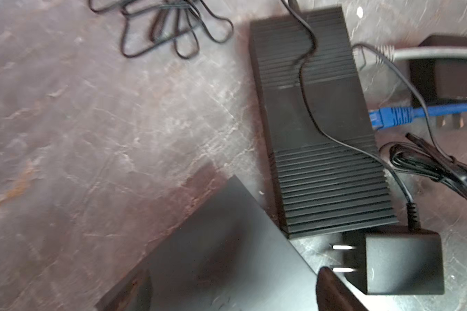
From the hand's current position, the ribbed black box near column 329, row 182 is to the right.
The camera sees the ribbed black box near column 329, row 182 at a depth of 0.145 m.
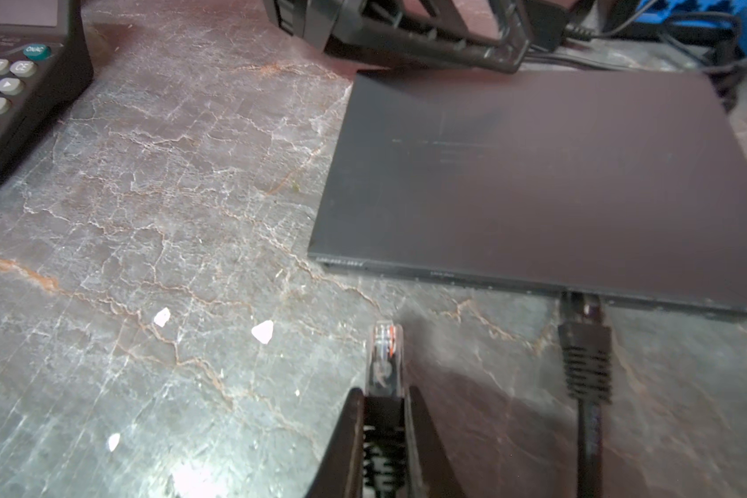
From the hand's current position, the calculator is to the left.
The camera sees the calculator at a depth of 0.193 m.
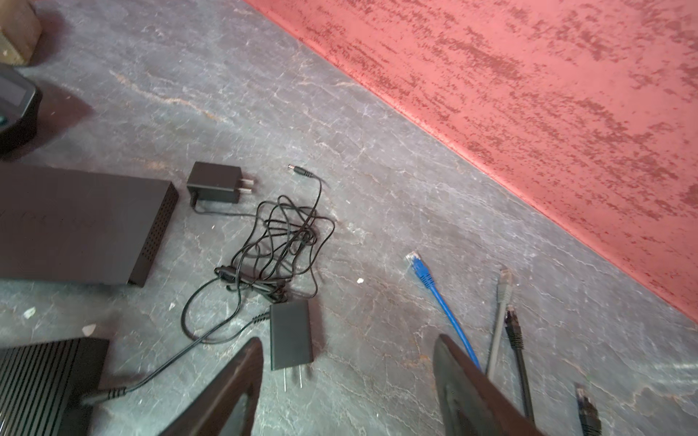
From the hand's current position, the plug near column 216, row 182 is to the left.
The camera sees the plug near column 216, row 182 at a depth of 0.270 m.
